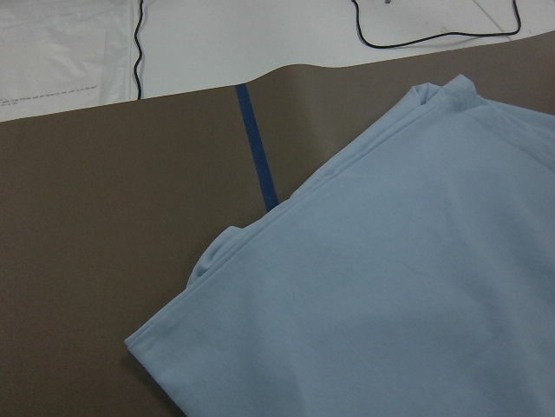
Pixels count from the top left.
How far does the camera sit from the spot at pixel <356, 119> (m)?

Approx. 0.343 m

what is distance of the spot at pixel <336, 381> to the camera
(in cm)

Approx. 22.7 cm

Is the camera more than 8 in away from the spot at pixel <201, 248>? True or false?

True

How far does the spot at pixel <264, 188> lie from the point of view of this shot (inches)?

Approx. 11.9 in

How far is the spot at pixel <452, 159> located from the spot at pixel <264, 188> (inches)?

Approx. 5.9 in

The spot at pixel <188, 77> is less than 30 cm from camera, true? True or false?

False

